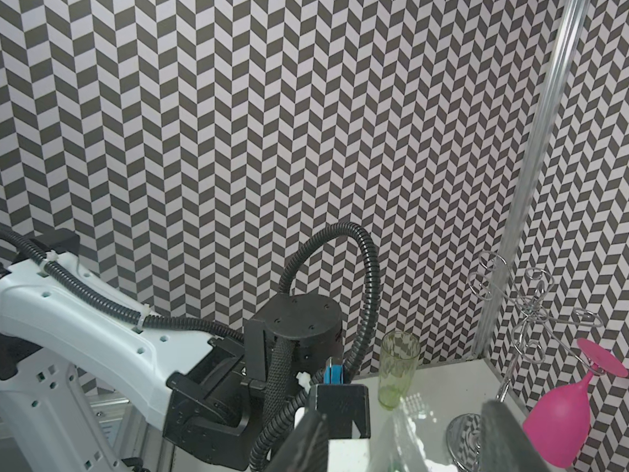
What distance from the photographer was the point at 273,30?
0.59 metres

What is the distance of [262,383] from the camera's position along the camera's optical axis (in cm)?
28.8

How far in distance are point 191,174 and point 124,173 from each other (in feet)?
0.31

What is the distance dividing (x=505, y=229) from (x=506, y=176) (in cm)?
12.2

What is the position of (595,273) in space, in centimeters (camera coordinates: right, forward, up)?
(50.9, 60.0, -6.4)

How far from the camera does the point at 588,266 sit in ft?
2.01

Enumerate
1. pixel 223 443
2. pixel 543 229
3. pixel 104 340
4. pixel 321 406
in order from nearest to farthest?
pixel 321 406 < pixel 223 443 < pixel 104 340 < pixel 543 229

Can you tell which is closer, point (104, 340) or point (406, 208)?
point (104, 340)

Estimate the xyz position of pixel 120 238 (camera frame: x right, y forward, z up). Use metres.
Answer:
(-0.316, 0.687, -0.002)

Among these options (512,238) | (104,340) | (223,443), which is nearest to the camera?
(223,443)

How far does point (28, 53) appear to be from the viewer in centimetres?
56.4

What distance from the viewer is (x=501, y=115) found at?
0.72m

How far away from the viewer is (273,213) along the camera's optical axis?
0.72 m

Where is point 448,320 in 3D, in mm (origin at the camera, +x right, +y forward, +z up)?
(345, 907, -199)

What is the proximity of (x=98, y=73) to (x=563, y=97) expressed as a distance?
0.81 m

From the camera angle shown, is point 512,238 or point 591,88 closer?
point 591,88

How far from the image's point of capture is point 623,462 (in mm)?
556

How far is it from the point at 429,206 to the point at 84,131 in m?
0.62

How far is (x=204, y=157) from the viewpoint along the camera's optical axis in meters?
0.66

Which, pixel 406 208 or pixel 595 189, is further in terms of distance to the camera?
pixel 406 208

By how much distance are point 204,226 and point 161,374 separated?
40.8cm

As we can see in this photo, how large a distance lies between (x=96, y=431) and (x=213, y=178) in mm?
364

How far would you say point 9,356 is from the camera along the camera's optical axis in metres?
0.39
